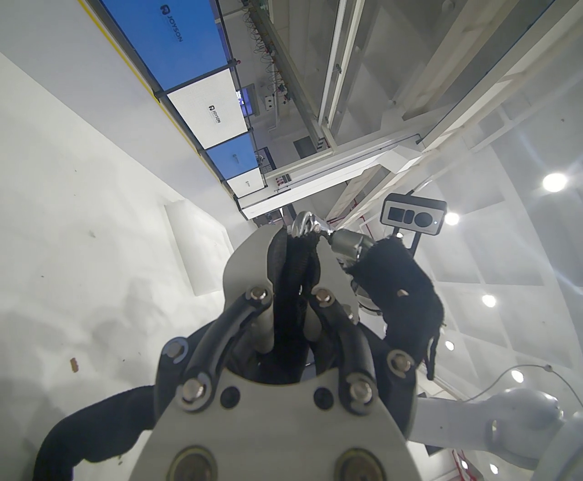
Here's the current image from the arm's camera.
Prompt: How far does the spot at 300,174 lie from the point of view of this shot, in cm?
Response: Approx. 529.2 cm.

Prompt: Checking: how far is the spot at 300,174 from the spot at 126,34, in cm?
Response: Approx. 386.8 cm.

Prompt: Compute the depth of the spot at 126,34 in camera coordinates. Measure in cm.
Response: Approx. 224.3 cm.

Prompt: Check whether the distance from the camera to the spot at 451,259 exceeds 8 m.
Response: No.

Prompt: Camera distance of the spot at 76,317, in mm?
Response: Approx. 179 mm.

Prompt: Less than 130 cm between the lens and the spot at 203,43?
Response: No.

